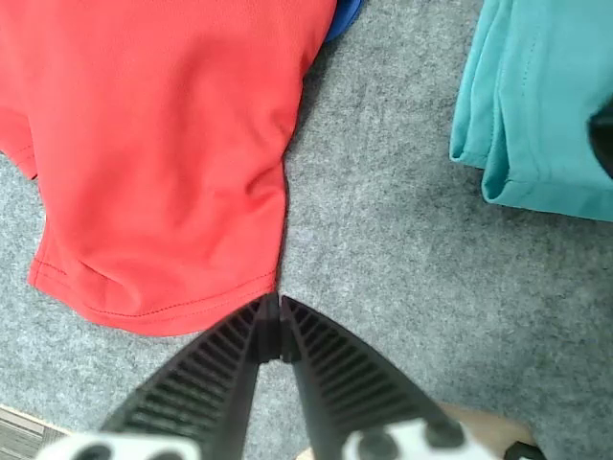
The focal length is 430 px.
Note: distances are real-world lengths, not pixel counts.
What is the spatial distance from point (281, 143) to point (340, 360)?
140mm

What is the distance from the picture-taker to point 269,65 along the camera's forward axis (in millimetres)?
195

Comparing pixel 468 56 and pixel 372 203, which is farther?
pixel 372 203

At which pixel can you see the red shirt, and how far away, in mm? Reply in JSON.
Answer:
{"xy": [154, 144], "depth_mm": 203}

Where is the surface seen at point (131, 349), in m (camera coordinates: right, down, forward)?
(-0.104, 0.071, 0.261)

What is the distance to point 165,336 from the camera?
0.256 meters

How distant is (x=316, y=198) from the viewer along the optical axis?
9.25 inches

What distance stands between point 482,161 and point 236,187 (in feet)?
0.393

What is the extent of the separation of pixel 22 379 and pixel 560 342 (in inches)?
12.40

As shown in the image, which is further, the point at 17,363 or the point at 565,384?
the point at 17,363

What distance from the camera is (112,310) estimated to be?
246 mm

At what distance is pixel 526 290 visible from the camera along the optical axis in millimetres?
218

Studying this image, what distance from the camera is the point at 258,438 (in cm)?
24.9

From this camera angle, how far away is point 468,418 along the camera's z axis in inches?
8.81

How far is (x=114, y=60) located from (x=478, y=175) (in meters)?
0.178

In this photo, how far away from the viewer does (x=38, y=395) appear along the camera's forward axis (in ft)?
0.896

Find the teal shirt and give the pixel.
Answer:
[536, 97]

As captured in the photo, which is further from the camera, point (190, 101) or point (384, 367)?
point (190, 101)

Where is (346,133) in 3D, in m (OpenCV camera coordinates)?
(0.022, -0.052, 0.231)
